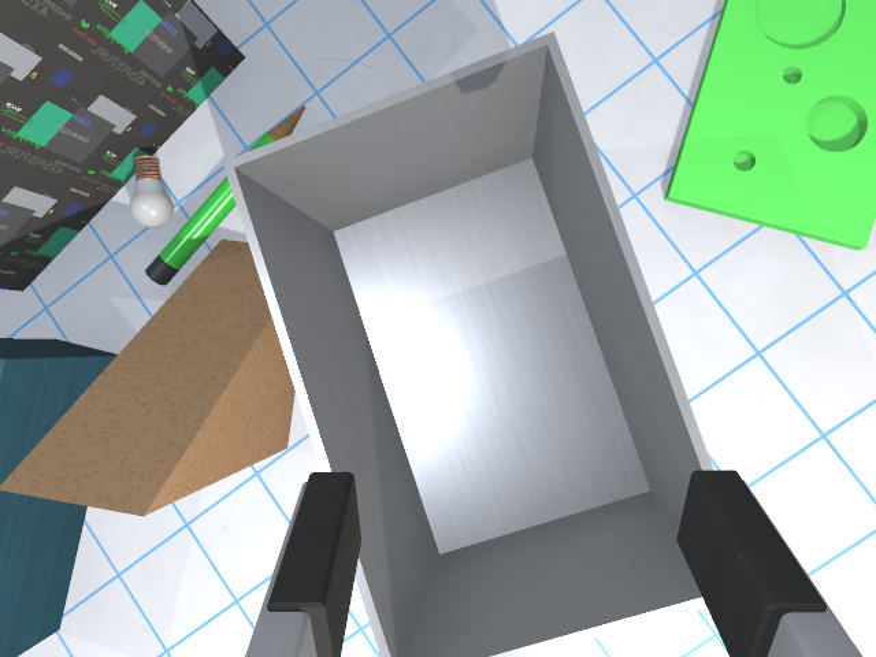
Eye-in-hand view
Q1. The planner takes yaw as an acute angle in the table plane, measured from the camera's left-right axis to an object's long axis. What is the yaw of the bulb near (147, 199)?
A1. ~82 deg.

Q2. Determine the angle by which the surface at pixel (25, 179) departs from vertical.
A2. ~0 deg.

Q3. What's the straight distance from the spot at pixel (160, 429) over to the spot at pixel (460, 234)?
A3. ~18 centimetres.

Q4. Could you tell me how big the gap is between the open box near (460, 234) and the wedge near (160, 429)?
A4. ~1 centimetre.

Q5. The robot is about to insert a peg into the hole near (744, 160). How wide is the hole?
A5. ~1 centimetre.

